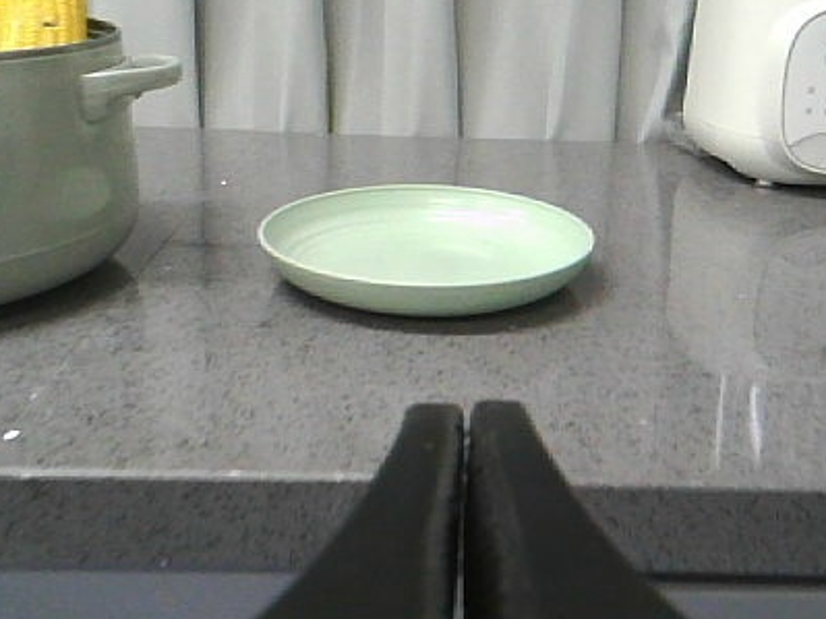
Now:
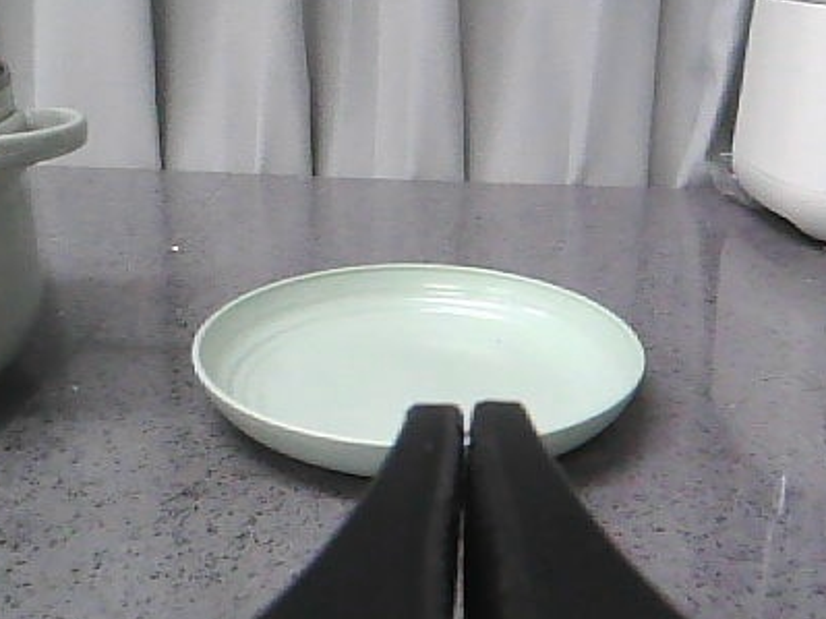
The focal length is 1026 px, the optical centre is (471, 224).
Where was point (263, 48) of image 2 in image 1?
[288, 25]
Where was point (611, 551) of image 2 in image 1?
on the gripper
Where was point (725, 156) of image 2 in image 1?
[678, 114]
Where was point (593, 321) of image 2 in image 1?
[559, 222]
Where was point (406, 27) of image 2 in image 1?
[409, 7]
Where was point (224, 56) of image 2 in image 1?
[254, 33]
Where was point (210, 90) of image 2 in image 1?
[242, 61]
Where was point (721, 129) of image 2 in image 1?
[675, 92]
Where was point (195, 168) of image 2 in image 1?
[231, 127]
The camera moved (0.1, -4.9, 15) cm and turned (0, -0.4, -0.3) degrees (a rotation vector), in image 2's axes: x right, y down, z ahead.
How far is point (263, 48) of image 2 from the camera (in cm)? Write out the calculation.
Match in image 1: (288, 25)
Lens distortion: small
Without the rotation = (288, 25) rotated by (0, 0.4, 0.3) degrees = (296, 24)
Disparity in x = 296 − 263 = 33 px
Pixels from centre = 296 − 471 = -175 px
Depth = (focal length × move right − pixels from centre × move ahead) / disparity = (1026 × 0.1 − (-175) × 15) / 33 = (102.6 − (-2625)) / 33 = 2727.6 / 33 = 82.7 cm
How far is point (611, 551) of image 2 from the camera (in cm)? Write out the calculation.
Match in image 1: it moves with the camera, so can't triangulate
Estimated depth ≈ 8.6 cm
